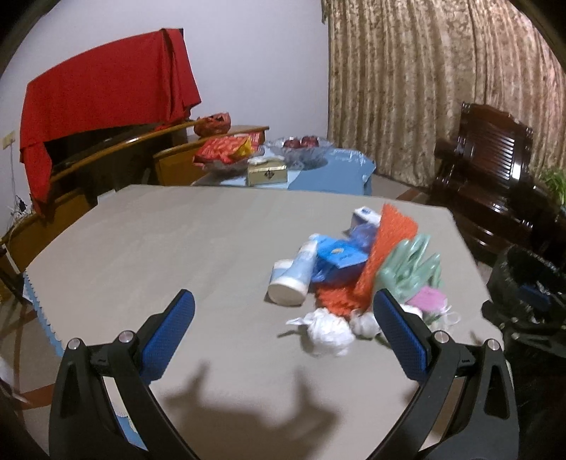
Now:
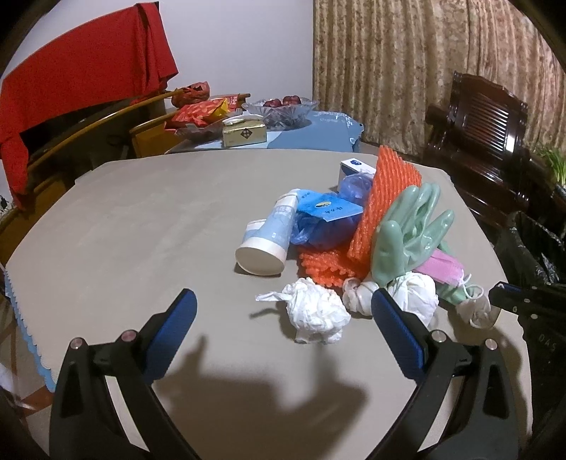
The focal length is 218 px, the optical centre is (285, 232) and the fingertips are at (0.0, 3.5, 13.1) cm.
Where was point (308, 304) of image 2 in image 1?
[324, 326]
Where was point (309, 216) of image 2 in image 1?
[326, 261]
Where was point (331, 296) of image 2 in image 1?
[341, 322]
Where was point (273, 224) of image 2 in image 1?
[299, 266]
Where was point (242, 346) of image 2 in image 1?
[270, 358]
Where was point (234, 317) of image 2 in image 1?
[264, 337]
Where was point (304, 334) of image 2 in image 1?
[320, 349]
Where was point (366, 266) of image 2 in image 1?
[368, 300]
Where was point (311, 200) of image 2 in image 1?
[327, 245]
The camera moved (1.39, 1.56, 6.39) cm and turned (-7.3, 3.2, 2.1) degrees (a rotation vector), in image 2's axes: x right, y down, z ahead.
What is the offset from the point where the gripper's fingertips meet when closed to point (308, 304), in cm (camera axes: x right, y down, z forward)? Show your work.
Same point in image 1: (324, 326)
Lens distortion: too large to triangulate
Depth by eye ≈ 15.7 cm
Right of the camera ≈ 1.8 cm
Down from the camera ≈ 5.4 cm
Offset = (right, down, depth) − fingertips = (1.8, 5.4, 15.7) − (0.0, 3.5, 13.1) = (1.8, 1.9, 2.6) cm
If I closed now, would that point be between the fingertips? no
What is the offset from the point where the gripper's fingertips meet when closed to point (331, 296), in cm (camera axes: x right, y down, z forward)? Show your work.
Same point in image 1: (341, 322)
Lens distortion: small
Without the rotation = (341, 322) rotated by (7.3, -3.2, -2.1) degrees = (329, 288)
Disparity in y = 288 − 296 = -8 px, too small to triangulate
Depth by eye ≈ 17.5 cm
Right of the camera ≈ 3.9 cm
Down from the camera ≈ 5.4 cm
Offset = (right, down, depth) − fingertips = (3.9, 5.4, 17.5) − (0.0, 3.5, 13.1) = (3.9, 1.9, 4.4) cm
If I closed now, would that point be between the fingertips? no
